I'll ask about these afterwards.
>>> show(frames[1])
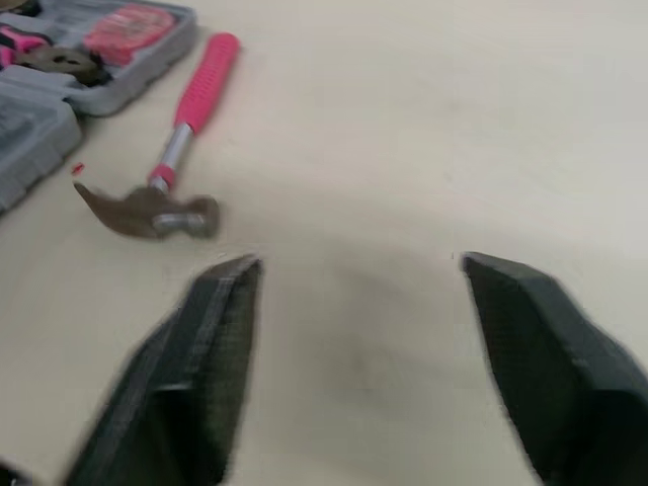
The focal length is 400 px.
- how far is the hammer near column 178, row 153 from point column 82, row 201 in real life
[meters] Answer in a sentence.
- The estimated distance from the hammer near column 178, row 153 to point column 82, row 201 is 0.054 m.
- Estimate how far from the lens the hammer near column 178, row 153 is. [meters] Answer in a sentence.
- The range from the camera to the hammer near column 178, row 153 is 0.209 m.
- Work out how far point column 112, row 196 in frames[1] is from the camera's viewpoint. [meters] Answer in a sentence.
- As far as I can tell, point column 112, row 196 in frames[1] is 0.200 m from the camera.
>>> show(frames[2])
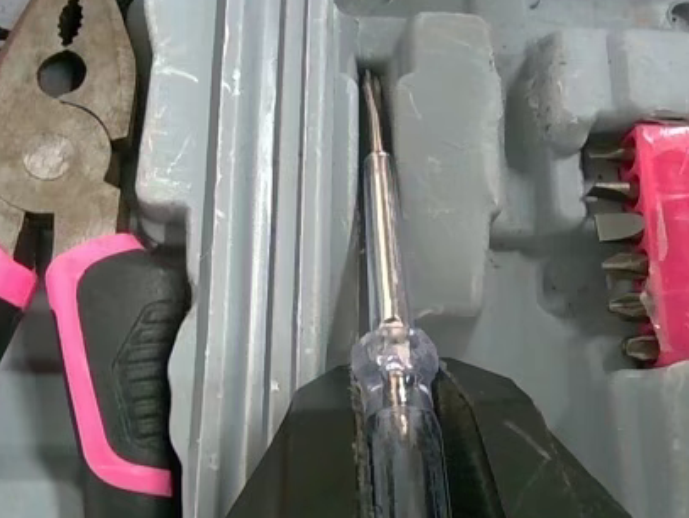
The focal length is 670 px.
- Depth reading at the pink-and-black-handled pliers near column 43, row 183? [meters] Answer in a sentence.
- The distance between the lens and the pink-and-black-handled pliers near column 43, row 183 is 0.115 m.
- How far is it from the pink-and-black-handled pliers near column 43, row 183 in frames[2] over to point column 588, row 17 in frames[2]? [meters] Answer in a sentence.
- As the crow flies, the pink-and-black-handled pliers near column 43, row 183 in frames[2] to point column 588, row 17 in frames[2] is 0.118 m.
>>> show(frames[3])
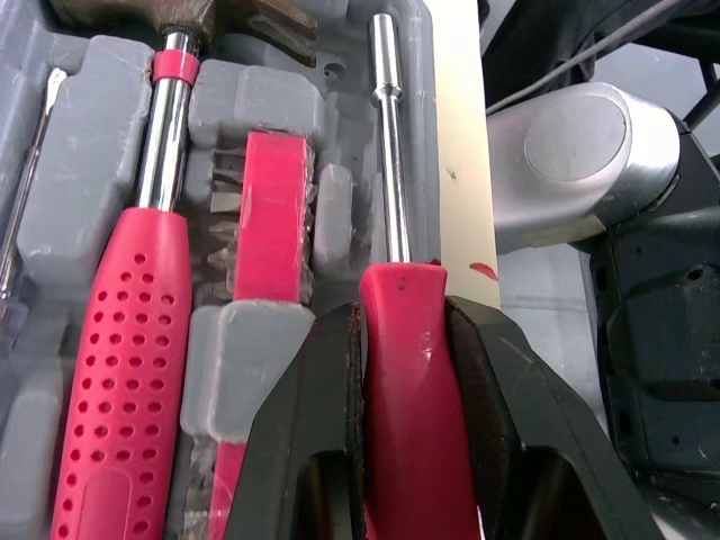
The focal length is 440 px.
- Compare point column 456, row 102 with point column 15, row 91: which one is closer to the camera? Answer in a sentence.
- Between point column 456, row 102 and point column 15, row 91, the one that comes first in depth is point column 15, row 91.
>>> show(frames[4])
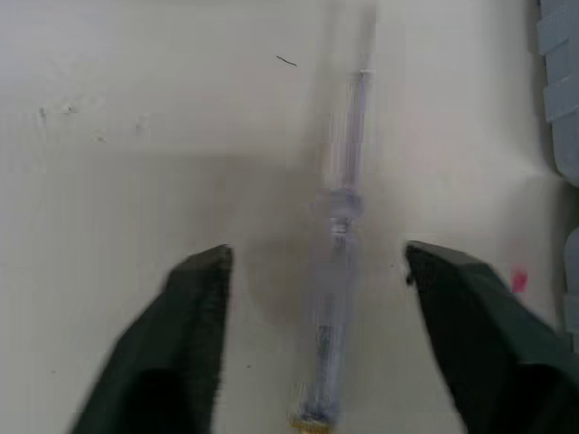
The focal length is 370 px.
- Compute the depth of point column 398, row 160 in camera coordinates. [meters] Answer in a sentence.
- From the viewpoint of this photo, point column 398, row 160 is 0.125 m away.
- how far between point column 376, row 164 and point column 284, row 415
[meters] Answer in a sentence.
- A string stretched from point column 376, row 164 to point column 284, row 415 would measure 0.083 m.
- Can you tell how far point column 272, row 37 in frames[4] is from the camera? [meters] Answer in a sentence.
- Point column 272, row 37 in frames[4] lies at roughly 0.122 m from the camera.
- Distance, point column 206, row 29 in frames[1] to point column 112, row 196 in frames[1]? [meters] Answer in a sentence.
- In the real scene, point column 206, row 29 in frames[1] and point column 112, row 196 in frames[1] are separated by 0.186 m, point to point.
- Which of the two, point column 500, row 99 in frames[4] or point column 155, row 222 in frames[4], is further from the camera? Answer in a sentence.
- Comparing point column 500, row 99 in frames[4] with point column 155, row 222 in frames[4], the object at greater depth is point column 500, row 99 in frames[4].
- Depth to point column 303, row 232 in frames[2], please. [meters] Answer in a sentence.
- The range from the camera to point column 303, row 232 in frames[2] is 0.115 m.
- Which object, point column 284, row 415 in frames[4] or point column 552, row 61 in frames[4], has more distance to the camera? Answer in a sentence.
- Between point column 284, row 415 in frames[4] and point column 552, row 61 in frames[4], the one lying at greater depth is point column 552, row 61 in frames[4].
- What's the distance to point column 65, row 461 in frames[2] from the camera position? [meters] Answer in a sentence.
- The distance from the camera to point column 65, row 461 in frames[2] is 0.109 m.
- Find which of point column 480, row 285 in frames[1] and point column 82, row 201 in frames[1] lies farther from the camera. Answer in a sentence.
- Of point column 480, row 285 in frames[1] and point column 82, row 201 in frames[1], the more distant from the viewpoint is point column 82, row 201 in frames[1].
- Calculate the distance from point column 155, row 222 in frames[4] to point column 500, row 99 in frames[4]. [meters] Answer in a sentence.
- Point column 155, row 222 in frames[4] and point column 500, row 99 in frames[4] sit about 0.127 m from each other.
